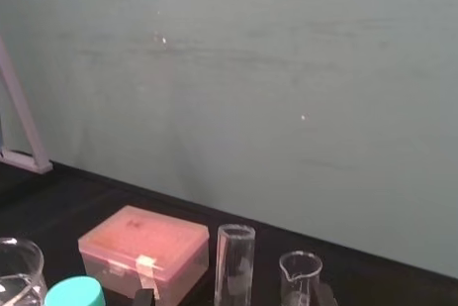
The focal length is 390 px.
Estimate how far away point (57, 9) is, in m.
1.009
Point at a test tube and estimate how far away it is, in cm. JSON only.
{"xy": [236, 239], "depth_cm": 18.2}
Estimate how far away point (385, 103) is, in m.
0.651
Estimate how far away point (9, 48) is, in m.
1.192
